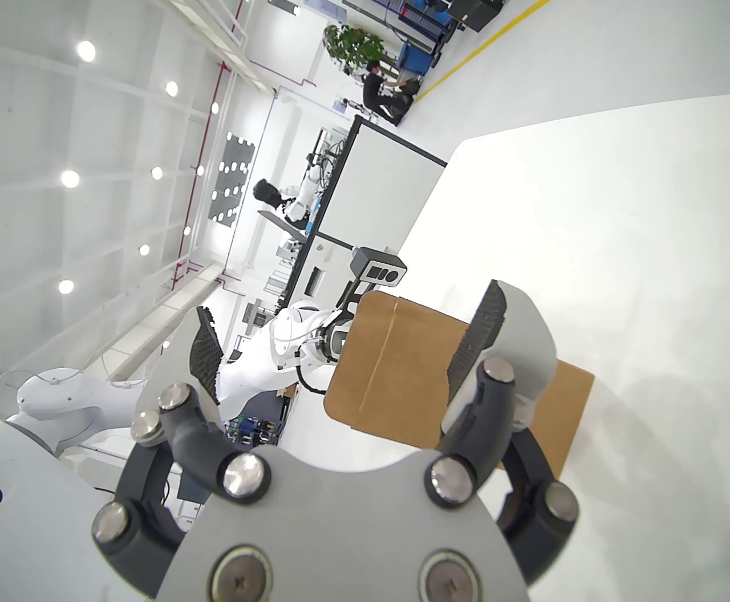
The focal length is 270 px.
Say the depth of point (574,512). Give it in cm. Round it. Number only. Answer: 6
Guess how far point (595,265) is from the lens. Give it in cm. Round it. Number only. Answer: 21
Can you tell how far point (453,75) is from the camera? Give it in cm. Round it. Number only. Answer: 293
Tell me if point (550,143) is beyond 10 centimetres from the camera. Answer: Yes
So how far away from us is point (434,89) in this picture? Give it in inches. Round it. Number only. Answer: 131
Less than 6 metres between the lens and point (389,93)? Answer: Yes
